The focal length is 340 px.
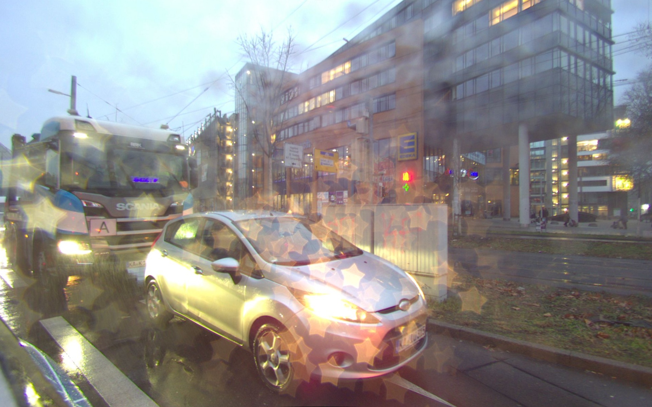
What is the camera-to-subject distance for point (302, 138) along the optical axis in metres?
54.2

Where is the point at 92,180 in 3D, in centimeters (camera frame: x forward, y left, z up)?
(710, 479, 44)

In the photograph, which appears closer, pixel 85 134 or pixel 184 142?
pixel 85 134

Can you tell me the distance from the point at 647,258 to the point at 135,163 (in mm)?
15798

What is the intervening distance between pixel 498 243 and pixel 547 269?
25.5ft

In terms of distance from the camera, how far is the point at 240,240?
5092 mm

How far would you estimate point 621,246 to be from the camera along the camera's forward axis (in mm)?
14543

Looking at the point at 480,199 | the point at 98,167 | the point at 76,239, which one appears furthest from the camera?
the point at 480,199

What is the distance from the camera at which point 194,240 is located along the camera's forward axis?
15.1 feet

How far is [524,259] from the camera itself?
11.4m

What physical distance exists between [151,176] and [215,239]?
166 inches

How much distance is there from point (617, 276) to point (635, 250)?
7.87 m

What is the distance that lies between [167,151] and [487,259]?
9854mm

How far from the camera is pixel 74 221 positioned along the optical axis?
5602 mm

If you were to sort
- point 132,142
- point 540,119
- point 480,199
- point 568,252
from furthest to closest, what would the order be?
1. point 480,199
2. point 540,119
3. point 568,252
4. point 132,142

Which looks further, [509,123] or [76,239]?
[509,123]

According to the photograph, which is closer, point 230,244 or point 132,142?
point 230,244

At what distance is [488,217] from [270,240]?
48162mm

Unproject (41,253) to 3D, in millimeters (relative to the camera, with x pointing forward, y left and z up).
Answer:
(6218, 5134, -915)

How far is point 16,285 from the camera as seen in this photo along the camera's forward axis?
6.74 m

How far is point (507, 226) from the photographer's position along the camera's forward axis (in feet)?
109

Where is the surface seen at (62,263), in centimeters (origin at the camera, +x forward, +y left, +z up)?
(551, 419, -96)

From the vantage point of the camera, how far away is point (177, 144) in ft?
23.0
